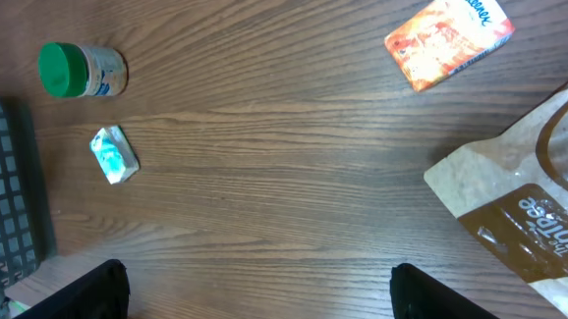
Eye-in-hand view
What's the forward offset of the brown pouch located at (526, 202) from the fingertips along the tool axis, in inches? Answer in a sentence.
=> The gripper's remaining advance to be level with the brown pouch located at (526, 202) is 4.5 inches.
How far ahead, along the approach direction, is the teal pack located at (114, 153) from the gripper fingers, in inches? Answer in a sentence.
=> The forward offset of the teal pack located at (114, 153) from the gripper's fingertips along the approach axis is 13.5 inches.
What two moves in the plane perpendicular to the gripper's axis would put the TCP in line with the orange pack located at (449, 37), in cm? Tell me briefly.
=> You'd move 13.5 centimetres right and 5.7 centimetres up.
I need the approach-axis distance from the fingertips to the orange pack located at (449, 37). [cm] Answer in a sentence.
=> The orange pack located at (449, 37) lies ahead of the gripper tips, along the gripper axis, by 18.2 centimetres.
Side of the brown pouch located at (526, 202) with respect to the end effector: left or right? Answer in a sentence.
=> In this image, the brown pouch located at (526, 202) sits on the gripper's right.
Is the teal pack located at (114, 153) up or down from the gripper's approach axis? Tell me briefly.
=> It's down in the gripper's frame.
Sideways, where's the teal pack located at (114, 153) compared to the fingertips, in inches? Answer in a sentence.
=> The TCP must translate sideways to align with the teal pack located at (114, 153), by 8.7 inches left.
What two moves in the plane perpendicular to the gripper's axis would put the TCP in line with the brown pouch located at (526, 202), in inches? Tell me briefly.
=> Move the gripper 6.9 inches right and 1.7 inches down.
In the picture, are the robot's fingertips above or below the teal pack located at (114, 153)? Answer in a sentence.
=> The robot's fingertips appear below the teal pack located at (114, 153) in the picture.
